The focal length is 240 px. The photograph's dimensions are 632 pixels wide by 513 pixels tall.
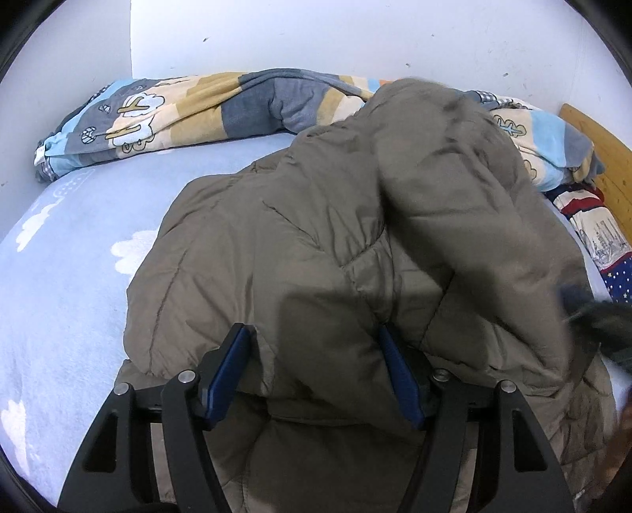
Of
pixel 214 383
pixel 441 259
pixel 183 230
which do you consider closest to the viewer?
pixel 214 383

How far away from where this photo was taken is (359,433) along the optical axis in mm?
99

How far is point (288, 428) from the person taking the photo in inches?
3.97

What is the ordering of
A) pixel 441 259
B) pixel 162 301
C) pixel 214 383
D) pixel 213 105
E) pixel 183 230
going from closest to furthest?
pixel 214 383 → pixel 441 259 → pixel 162 301 → pixel 183 230 → pixel 213 105

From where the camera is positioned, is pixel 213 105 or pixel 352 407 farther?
pixel 213 105

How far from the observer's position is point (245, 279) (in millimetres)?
121

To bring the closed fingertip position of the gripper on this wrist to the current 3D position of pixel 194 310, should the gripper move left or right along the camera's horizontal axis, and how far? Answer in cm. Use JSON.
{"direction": "left", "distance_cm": 6.3}

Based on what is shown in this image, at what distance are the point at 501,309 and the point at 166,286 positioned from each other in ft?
0.552

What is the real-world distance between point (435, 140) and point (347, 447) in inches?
6.16

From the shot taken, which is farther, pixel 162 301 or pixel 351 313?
pixel 162 301

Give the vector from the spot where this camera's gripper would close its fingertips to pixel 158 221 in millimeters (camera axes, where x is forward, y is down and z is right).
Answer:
(110, -84, -185)

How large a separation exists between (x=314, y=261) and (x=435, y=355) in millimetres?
69

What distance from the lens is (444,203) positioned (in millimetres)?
84

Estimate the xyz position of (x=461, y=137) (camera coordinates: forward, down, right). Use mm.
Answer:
(93, -63, 74)

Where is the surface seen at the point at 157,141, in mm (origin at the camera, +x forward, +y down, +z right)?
(358, -242, -311)

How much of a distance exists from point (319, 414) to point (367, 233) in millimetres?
90

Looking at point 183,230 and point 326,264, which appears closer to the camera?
point 326,264

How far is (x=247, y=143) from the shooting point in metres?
0.395

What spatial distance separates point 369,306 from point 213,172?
32.0 cm

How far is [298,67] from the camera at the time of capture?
2.035ft

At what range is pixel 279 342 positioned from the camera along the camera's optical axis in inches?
3.65

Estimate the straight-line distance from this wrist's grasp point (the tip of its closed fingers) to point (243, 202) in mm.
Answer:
97

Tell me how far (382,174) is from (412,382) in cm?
8.8

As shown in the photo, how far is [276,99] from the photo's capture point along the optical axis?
357mm

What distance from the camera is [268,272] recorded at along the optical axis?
0.331ft

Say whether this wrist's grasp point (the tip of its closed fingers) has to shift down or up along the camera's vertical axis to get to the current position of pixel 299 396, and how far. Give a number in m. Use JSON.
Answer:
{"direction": "down", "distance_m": 0.028}

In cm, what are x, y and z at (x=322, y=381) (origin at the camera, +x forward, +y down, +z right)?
(8.7, 4.7, 0.3)
